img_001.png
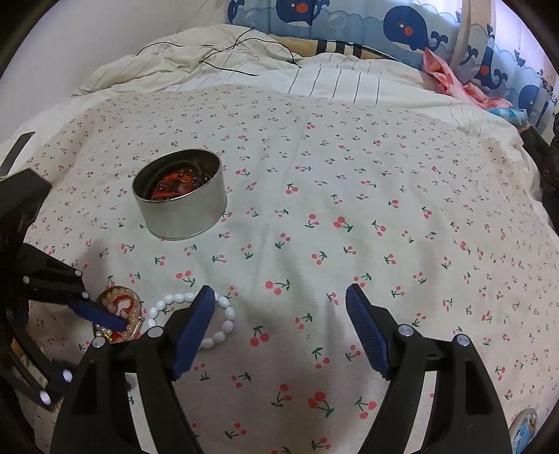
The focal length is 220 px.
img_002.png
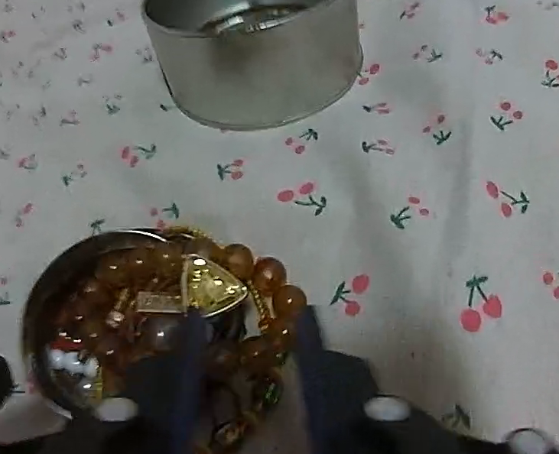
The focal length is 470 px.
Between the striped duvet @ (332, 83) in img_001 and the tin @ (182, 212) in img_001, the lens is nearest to the tin.
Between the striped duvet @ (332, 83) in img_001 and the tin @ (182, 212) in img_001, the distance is 50.8 cm.
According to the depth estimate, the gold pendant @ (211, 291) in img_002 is 14.2 cm from the camera.
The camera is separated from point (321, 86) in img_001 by 44.7 cm.
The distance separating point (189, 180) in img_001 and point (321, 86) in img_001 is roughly 44.5 cm.
